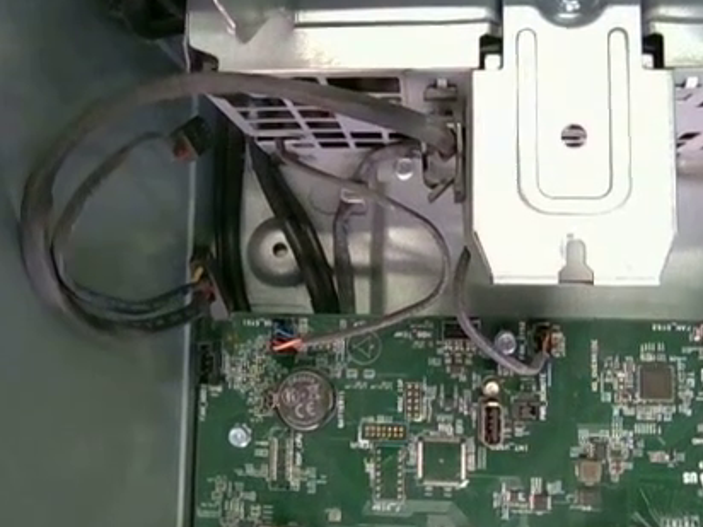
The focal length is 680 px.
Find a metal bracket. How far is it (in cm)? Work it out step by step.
Location: (570, 116)
Edge pixels: (471, 114), (673, 114)
Size in the image = 673 - 471 = 202 px
Physical size: about 4.8 cm
Distance = focal length * physical size / size in the image = 680 * 4.8 / 202 = 16.2 cm
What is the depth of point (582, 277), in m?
0.160
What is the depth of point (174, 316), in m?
0.195
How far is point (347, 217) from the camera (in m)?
0.259
